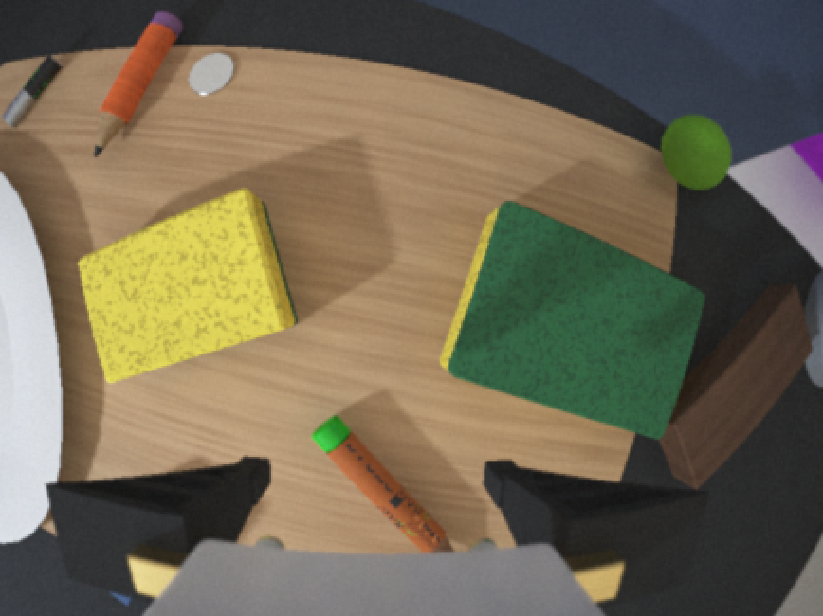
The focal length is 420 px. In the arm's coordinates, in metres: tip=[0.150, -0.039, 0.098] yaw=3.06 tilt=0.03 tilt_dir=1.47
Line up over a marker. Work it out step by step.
Marker: at (380, 486)
Going straight down, the gripper lands at: (378, 420)
Offset right in the picture ≈ 0.001 m
Offset up in the picture ≈ -0.026 m
Picture right, in the arm's axes = (cos(yaw), sin(yaw)) = (cos(3.06), sin(3.06)) = (-0.997, 0.082)
Picture up, in the arm's axes = (-sin(yaw), cos(yaw)) = (-0.082, -0.997)
Move = offset right · picture right + offset up · picture up = 0.001 · (-0.997, 0.082) + (-0.026) · (-0.082, -0.997) = (0.001, 0.026) m
Goal = tip + move = (0.150, -0.039) + (0.001, 0.026) = (0.151, -0.013) m
Length of the move = √(0.001² + 0.026²) = 0.026 m
Lined up to begin with (within 0.02 m)? 0.026 ≥ 0.02, so no
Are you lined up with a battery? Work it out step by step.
Battery: at (31, 91)
Going straight down, the gripper lands at: (378, 420)
Offset right in the picture ≈ -0.219 m
Offset up in the picture ≈ 0.183 m
Picture right, in the arm's axes = (cos(yaw), sin(yaw)) = (cos(3.06), sin(3.06)) = (-0.997, 0.082)
Picture up, in the arm's axes = (-sin(yaw), cos(yaw)) = (-0.082, -0.997)
Move = offset right · picture right + offset up · picture up = -0.219 · (-0.997, 0.082) + 0.183 · (-0.082, -0.997) = (0.203, -0.200) m
Goal = tip + move = (0.150, -0.039) + (0.203, -0.200) = (0.353, -0.239) m
Length of the move = √(0.203² + (-0.200)²) = 0.285 m
Lined up (within 0.02 m)? 0.285 ≥ 0.02, so no
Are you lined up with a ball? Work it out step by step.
Ball: at (696, 152)
Going straight down, the gripper lands at: (378, 420)
Offset right in the picture ≈ 0.150 m
Offset up in the picture ≈ 0.128 m
Picture right, in the arm's axes = (cos(yaw), sin(yaw)) = (cos(3.06), sin(3.06)) = (-0.997, 0.082)
Picture up, in the arm's axes = (-sin(yaw), cos(yaw)) = (-0.082, -0.997)
Move = offset right · picture right + offset up · picture up = 0.150 · (-0.997, 0.082) + 0.128 · (-0.082, -0.997) = (-0.160, -0.115) m
Goal = tip + move = (0.150, -0.039) + (-0.160, -0.115) = (-0.010, -0.154) m
Length of the move = √((-0.160)² + (-0.115)²) = 0.197 m
Lined up (within 0.02 m)? 0.197 ≥ 0.02, so no
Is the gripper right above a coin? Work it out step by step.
Coin: at (211, 74)
Going straight down, the gripper lands at: (378, 420)
Offset right in the picture ≈ -0.088 m
Offset up in the picture ≈ 0.169 m
Picture right, in the arm's axes = (cos(yaw), sin(yaw)) = (cos(3.06), sin(3.06)) = (-0.997, 0.082)
Picture up, in the arm's axes = (-sin(yaw), cos(yaw)) = (-0.082, -0.997)
Move = offset right · picture right + offset up · picture up = -0.088 · (-0.997, 0.082) + 0.169 · (-0.082, -0.997) = (0.074, -0.176) m
Goal = tip + move = (0.150, -0.039) + (0.074, -0.176) = (0.224, -0.215) m
Length of the move = √(0.074² + (-0.176)²) = 0.191 m
Lined up (within 0.02 m)? 0.191 ≥ 0.02, so no
